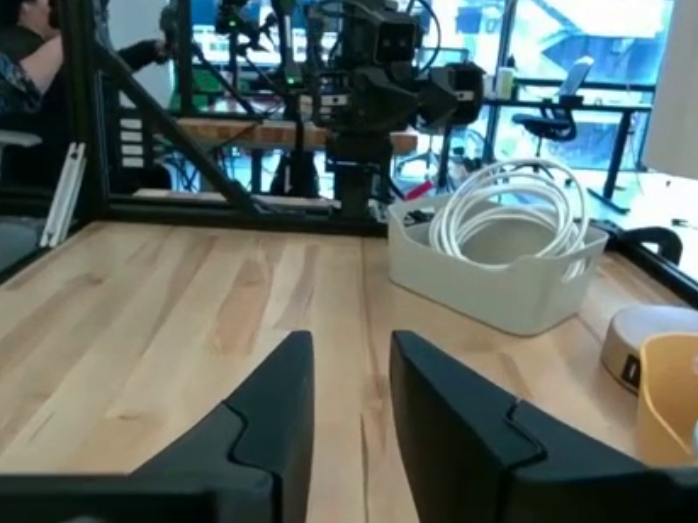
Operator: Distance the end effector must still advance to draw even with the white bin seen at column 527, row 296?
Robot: 35.2cm
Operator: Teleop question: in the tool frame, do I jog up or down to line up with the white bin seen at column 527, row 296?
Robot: Down
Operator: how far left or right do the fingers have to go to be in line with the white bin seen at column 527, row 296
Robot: Right: 17.9cm
